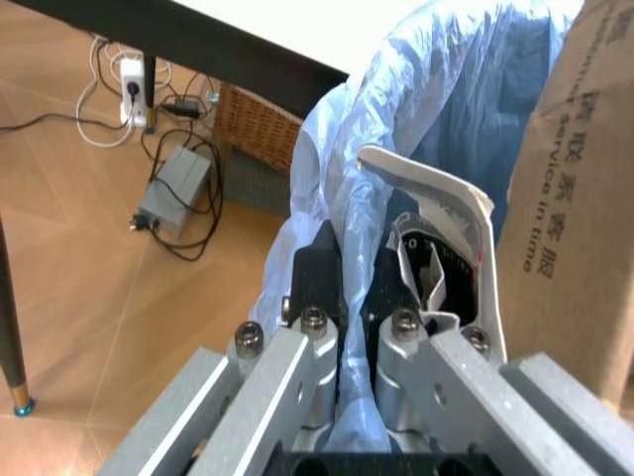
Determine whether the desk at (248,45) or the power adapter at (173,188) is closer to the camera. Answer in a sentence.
Of the power adapter at (173,188) and the desk at (248,45), the one nearer the lens is the desk.
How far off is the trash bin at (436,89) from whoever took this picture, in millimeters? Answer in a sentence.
Seen from the camera, the trash bin at (436,89) lies at a depth of 139 mm.
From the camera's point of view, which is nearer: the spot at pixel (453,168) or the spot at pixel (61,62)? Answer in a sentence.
Of the spot at pixel (453,168) and the spot at pixel (61,62), the shallower in depth is the spot at pixel (453,168).
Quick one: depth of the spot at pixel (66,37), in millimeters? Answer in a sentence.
From the lens, the spot at pixel (66,37) is about 1268 mm away.
